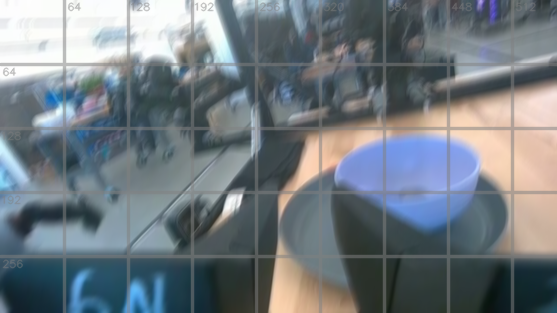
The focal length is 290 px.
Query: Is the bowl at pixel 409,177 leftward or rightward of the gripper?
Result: I'm going with right.
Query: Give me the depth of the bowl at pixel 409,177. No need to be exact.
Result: 38cm or so.
